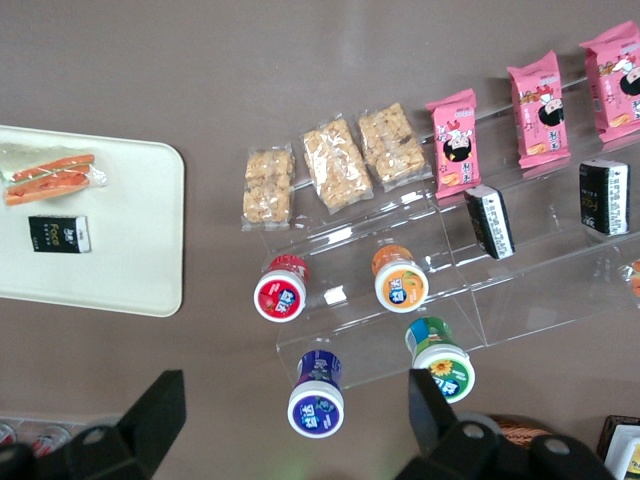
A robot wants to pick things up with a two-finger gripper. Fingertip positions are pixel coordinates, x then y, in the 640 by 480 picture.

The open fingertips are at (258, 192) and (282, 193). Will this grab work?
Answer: No

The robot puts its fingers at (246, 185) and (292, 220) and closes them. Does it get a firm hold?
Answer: No

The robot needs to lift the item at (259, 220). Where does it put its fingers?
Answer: [[239, 187], [301, 191]]

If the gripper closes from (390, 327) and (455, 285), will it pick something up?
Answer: No

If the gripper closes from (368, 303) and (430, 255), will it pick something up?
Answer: Yes

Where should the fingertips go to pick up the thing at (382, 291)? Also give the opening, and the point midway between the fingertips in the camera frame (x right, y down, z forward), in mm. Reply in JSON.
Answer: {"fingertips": [[366, 291], [430, 267]], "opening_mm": 75, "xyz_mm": [82, 43, 428]}

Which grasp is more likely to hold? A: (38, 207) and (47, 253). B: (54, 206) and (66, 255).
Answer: A

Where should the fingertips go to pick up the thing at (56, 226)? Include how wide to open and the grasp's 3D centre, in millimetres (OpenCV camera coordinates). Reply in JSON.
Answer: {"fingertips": [[31, 206], [55, 257]], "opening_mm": 83, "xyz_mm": [-423, -12, 576]}

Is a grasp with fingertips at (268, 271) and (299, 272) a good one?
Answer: No

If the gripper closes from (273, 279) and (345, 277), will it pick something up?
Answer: No

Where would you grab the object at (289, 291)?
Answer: [[253, 276], [314, 301]]

